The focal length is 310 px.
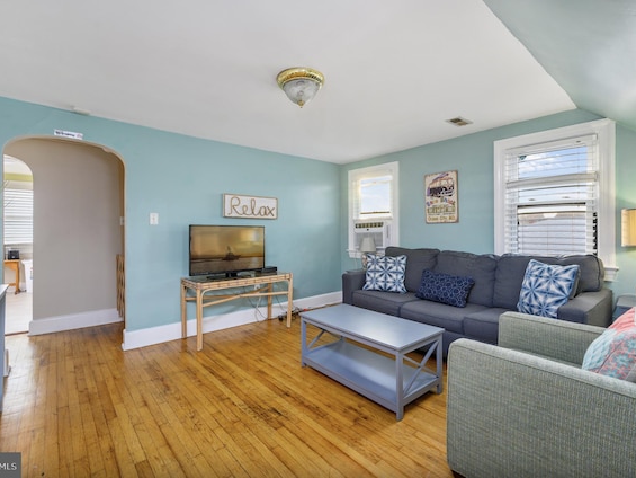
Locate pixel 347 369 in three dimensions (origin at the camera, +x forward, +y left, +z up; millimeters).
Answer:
(2408, -222, -1019)

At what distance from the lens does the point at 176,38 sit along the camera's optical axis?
175cm

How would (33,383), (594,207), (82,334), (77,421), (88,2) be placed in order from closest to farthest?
1. (88,2)
2. (77,421)
3. (33,383)
4. (594,207)
5. (82,334)

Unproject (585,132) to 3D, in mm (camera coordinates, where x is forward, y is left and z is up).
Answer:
(2892, -2416, 963)

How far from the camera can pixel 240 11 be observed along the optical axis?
61.1 inches

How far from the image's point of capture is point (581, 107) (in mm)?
2829

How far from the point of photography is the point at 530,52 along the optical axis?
1.96m

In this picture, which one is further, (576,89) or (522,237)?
(522,237)

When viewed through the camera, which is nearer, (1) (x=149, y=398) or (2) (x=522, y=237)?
(1) (x=149, y=398)

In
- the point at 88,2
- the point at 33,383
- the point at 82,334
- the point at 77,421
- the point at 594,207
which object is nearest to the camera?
the point at 88,2

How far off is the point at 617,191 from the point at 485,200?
1047 mm

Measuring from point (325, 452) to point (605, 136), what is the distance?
11.2ft

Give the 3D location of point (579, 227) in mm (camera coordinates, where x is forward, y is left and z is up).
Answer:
(3007, -2452, 111)

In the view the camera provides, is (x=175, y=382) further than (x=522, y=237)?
No

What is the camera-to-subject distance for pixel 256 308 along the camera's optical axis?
4061 millimetres

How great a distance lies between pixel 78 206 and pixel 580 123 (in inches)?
219

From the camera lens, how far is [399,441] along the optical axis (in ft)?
5.77

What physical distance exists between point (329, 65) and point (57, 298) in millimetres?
4049

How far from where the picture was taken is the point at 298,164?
460 cm

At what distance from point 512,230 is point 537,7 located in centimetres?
245

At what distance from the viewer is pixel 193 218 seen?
140 inches

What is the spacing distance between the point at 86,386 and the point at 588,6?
3.70m

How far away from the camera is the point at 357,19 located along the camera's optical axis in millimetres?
1645
